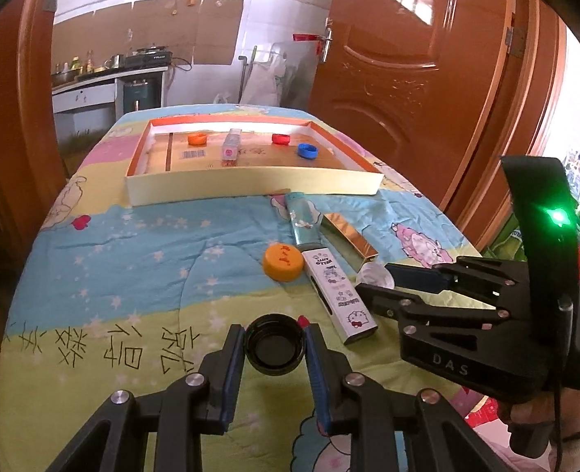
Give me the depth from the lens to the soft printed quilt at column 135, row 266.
15.8 cm.
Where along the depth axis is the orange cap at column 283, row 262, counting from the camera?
18.0 cm.
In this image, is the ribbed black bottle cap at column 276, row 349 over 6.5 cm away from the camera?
Yep.
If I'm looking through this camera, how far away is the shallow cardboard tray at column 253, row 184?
25.3 cm.
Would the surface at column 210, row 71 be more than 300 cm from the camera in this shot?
Nope.
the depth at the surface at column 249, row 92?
148.5 cm.
